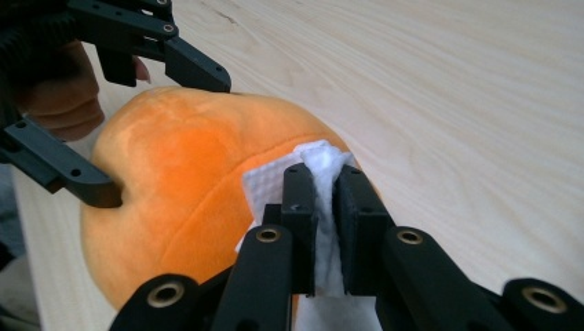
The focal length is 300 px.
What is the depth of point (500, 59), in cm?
26.2
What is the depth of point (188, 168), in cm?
11.4
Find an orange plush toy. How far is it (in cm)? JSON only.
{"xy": [188, 137], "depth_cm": 11.7}
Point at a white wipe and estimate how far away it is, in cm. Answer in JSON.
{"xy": [335, 311], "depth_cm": 8.0}
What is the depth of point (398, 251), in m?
0.062
